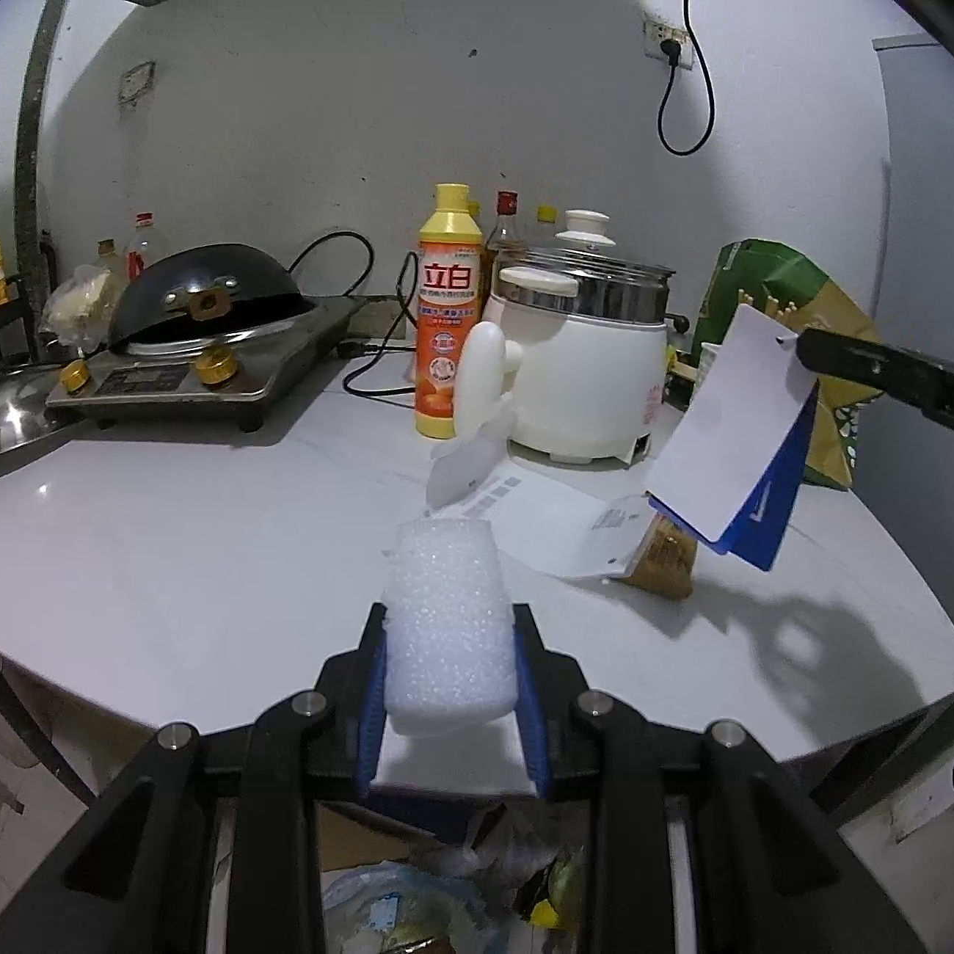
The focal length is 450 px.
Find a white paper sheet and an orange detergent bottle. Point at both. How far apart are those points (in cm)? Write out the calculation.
White paper sheet: at (541, 522), depth ≈ 32.6 cm
Orange detergent bottle: at (448, 316), depth ≈ 35.9 cm
Difference in the image plane ≈ 18.4 cm
Depth difference = 35.9 - 32.6 = 3.3 cm
Total distance = √(difference in the image plane² + depth difference²) = √(18.4² + 3.3²) = 18.7 cm
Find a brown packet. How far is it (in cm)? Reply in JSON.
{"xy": [663, 562], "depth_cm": 26.7}
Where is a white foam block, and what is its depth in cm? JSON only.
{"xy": [446, 624], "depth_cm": 10.6}
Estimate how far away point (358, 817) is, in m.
0.386
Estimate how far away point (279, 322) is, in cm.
46.3
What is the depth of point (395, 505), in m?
0.337
